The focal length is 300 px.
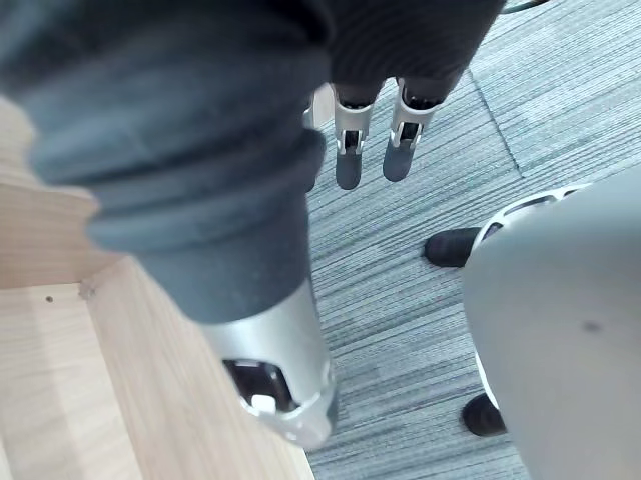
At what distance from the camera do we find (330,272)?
2.035 feet

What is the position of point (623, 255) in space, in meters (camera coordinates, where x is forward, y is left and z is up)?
(0.111, -0.116, -0.001)

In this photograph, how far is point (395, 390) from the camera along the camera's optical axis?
22.83 inches

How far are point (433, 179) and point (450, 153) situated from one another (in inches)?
2.13

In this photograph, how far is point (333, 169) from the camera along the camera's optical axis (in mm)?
619

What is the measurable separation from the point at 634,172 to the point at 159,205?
0.19m

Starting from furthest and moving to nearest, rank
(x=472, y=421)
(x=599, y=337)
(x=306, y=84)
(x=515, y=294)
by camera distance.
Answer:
(x=472, y=421) → (x=515, y=294) → (x=599, y=337) → (x=306, y=84)

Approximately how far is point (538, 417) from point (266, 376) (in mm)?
150

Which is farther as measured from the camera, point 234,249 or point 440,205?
point 440,205

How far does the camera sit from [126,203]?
0.05 meters

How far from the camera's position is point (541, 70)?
51.2 cm

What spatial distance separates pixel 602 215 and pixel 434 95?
0.09m

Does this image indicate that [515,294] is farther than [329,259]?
No

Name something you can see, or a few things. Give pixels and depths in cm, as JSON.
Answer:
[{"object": "carpet", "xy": [421, 300], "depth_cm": 56.8}]

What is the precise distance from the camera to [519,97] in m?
0.52

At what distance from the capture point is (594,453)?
117 millimetres

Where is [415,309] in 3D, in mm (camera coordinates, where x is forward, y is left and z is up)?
(571, -194, -109)

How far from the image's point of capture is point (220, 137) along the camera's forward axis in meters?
0.04
